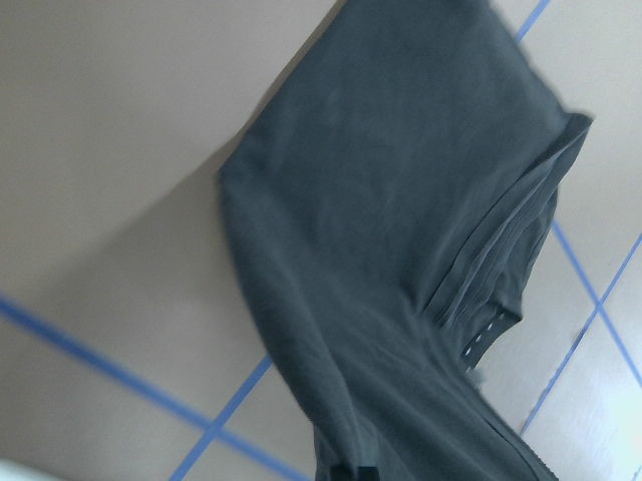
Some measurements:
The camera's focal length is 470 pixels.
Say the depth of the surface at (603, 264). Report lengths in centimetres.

approximately 63.3 cm

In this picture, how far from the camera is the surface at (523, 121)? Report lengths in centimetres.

approximately 48.4 cm

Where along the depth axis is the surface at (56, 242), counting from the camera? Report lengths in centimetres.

approximately 30.1 cm

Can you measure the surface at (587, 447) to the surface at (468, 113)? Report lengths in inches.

approximately 21.2 in

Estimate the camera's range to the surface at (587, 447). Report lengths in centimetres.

approximately 67.6 cm

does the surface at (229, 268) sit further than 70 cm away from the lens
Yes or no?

no

